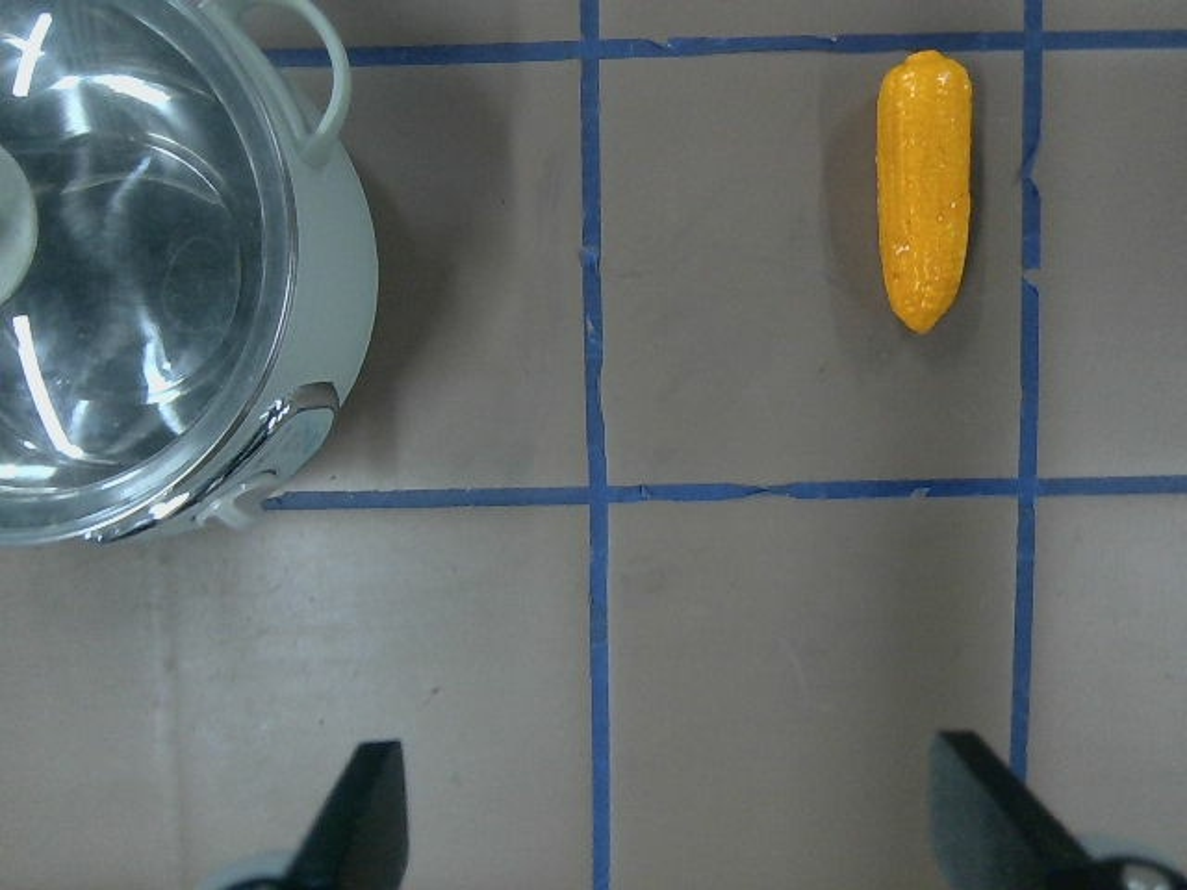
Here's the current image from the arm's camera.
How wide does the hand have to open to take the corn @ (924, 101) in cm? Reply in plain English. For the corn @ (924, 101), the width is 4.3 cm.
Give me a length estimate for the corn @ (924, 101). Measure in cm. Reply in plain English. A ruler laid along the corn @ (924, 101) would read about 13.7 cm.
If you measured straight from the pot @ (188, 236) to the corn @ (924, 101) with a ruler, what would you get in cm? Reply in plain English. The distance separating the pot @ (188, 236) and the corn @ (924, 101) is roughly 35.9 cm.
